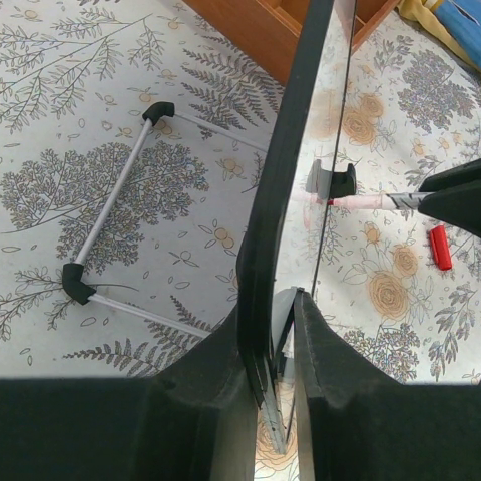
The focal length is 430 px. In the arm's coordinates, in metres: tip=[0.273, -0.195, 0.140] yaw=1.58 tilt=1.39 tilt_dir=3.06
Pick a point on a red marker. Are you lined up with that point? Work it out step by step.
Red marker: at (439, 245)
Going straight down, the gripper lands at: (186, 372)
Error right in the image ~ 0.216 m
Error up in the image ~ 0.132 m
Image right, in the arm's axes = (cos(yaw), sin(yaw)) = (cos(1.58), sin(1.58)) = (-0.009, 1.000)
Image up, in the arm's axes = (-sin(yaw), cos(yaw)) = (-1.000, -0.009)
Move = error right * image right + error up * image up = 0.216 * (-0.009, 1.000) + 0.132 * (-1.000, -0.009) = (-0.134, 0.215) m
New position = tip + move = (0.273, -0.195) + (-0.134, 0.215) = (0.139, 0.020) m
Distance to move = sqrt((-0.134)**2 + 0.215**2) = 0.253 m
Lined up (within 0.02 m)? 0.253 >= 0.02, so no
